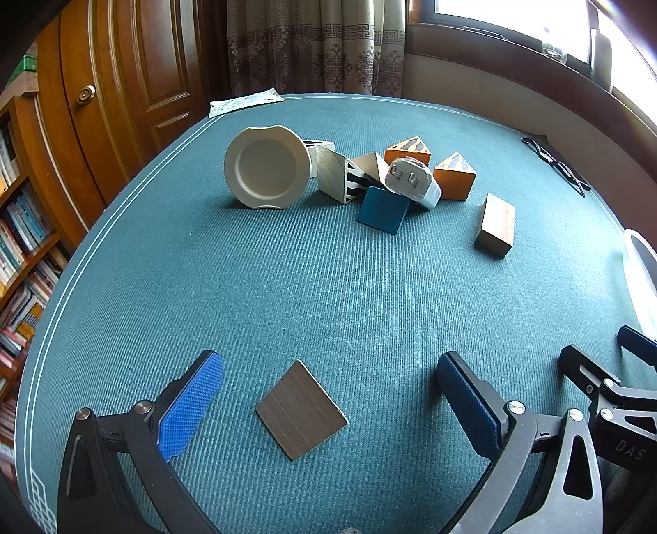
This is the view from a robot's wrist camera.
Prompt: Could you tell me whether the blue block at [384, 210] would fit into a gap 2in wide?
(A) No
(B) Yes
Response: B

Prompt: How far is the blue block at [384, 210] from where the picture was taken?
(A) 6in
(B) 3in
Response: A

